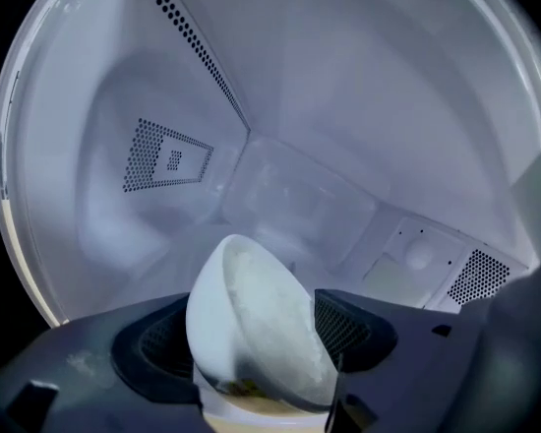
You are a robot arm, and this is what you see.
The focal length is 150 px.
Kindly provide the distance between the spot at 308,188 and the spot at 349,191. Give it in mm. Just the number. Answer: 73
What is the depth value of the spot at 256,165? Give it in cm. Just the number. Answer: 24.5
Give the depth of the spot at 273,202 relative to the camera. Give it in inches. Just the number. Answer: 10.3
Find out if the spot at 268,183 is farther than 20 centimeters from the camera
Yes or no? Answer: Yes
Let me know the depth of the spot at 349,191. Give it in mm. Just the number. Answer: 242
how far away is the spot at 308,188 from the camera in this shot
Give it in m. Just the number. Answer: 0.251
